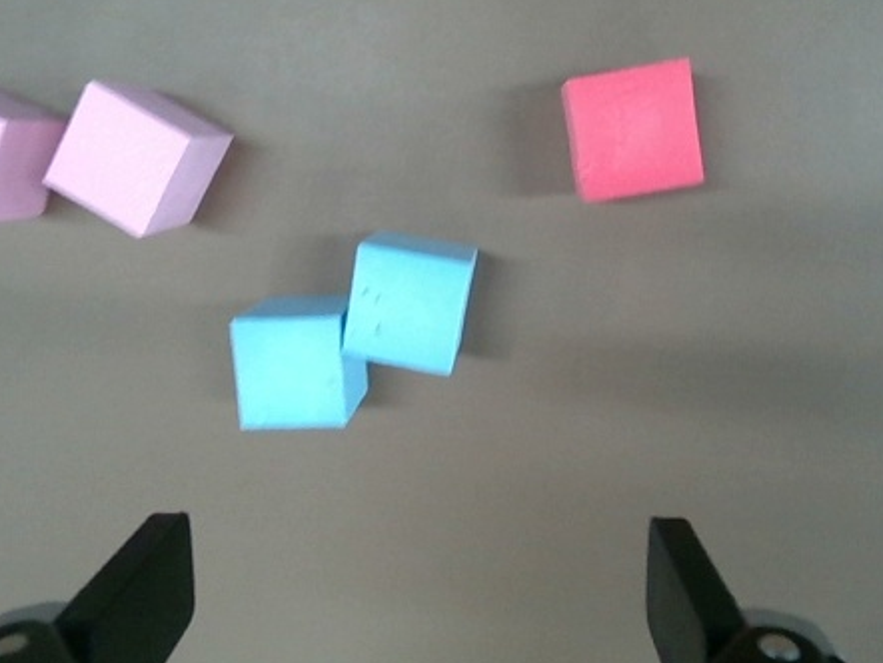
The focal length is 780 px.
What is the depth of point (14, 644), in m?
0.10
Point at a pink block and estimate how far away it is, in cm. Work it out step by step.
Location: (632, 118)
Edge pixels: (571, 140), (695, 121)
Size in the image = √((695 - 571)² + (140 - 121)²) = 125 px
True size ≈ 6.1 cm
Distance = focal length · true size / size in the image = 780 · 6.1 / 125 = 38.1 cm
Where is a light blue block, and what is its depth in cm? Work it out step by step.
Location: (410, 288)
Edge pixels: (353, 291), (465, 312)
Size in the image = √((465 - 353)² + (312 - 291)²) = 114 px
True size ≈ 6.0 cm
Distance = focal length · true size / size in the image = 780 · 6.0 / 114 = 41.1 cm
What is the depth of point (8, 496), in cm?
50.6
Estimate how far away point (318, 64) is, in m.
0.45
